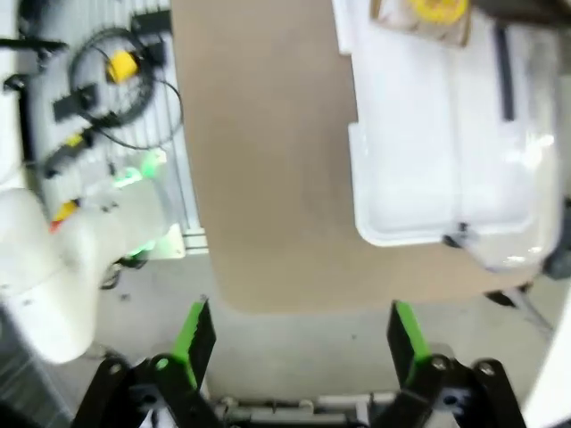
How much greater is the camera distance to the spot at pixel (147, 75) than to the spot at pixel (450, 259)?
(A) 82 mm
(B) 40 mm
A
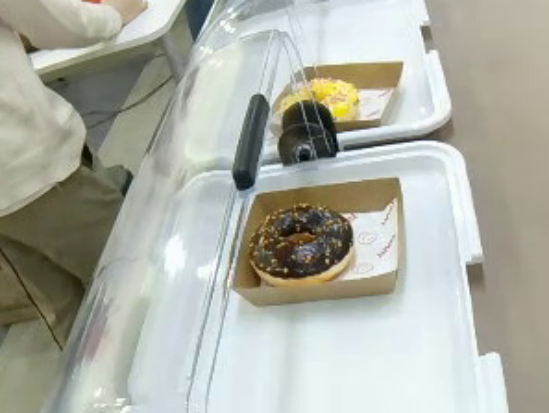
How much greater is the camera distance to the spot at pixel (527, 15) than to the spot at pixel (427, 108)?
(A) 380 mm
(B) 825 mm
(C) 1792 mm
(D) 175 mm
D
